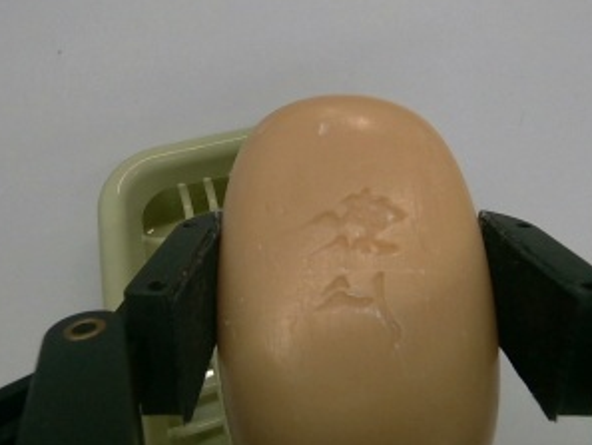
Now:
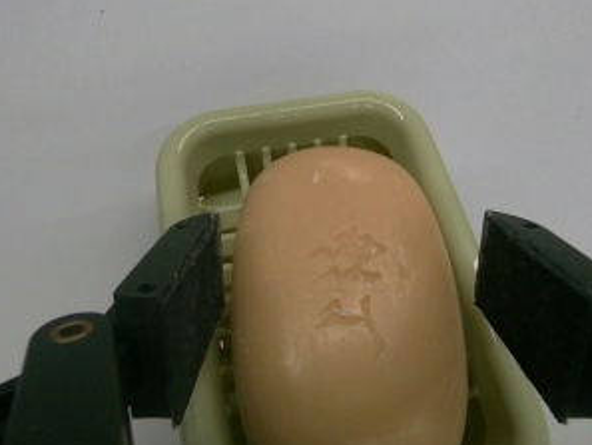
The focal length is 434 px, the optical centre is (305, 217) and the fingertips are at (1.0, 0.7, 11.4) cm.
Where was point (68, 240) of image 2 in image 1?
[27, 274]
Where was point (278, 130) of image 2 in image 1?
[215, 161]
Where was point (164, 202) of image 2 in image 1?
[105, 240]
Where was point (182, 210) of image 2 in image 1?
[124, 246]
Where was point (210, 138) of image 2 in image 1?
[149, 174]
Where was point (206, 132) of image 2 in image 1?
[144, 168]
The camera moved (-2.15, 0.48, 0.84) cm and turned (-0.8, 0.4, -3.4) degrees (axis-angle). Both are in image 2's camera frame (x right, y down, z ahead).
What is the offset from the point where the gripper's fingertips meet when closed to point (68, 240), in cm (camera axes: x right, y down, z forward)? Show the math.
In image 1: (27, 274)
Lens distortion: small
Without the rotation = (27, 274) rotated by (0.8, -0.4, 3.4) degrees = (20, 251)
Disparity in x = 20 − 68 = -48 px
Pixels from centre = 20 − 305 = -285 px
Depth = (focal length × move right − pixels from centre × move ahead) / disparity = (434 × (-2.15) − (-285) × 0.84) / (-48) = (-933.1 − (-239.4)) / (-48) = -693.7 / (-48) = 14.5 cm
Right of the camera = (x − centre x) × depth / focal length = (68 − 305) × 14.5 / 434 = -7.9 cm
Down from the camera = (y − centre y) × depth / focal length = (240 − 217) × 14.5 / 434 = 0.8 cm
Offset = (right, down, depth) − fingertips = (-7.9, 0.8, 14.5) − (1.0, 0.7, 11.4) = (-8.9, 0.1, 3.1) cm
Between the fingers? no
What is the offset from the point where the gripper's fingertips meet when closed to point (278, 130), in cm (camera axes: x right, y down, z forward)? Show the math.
In image 1: (215, 161)
Lens distortion: small
Without the rotation = (215, 161) rotated by (0.8, -0.4, 3.4) degrees = (215, 149)
Disparity in x = 215 − 278 = -63 px
Pixels from centre = 215 − 305 = -90 px
Depth = (focal length × move right − pixels from centre × move ahead) / disparity = (434 × (-2.15) − (-90) × 0.84) / (-63) = (-933.1 − (-75.6)) / (-63) = -857.5 / (-63) = 13.6 cm
Right of the camera = (x − centre x) × depth / focal length = (278 − 305) × 13.6 / 434 = -0.8 cm
Down from the camera = (y − centre y) × depth / focal length = (130 − 217) × 13.6 / 434 = -2.7 cm
Offset = (right, down, depth) − fingertips = (-0.8, -2.7, 13.6) − (1.0, 0.7, 11.4) = (-1.8, -3.4, 2.2) cm
Between the fingers? no
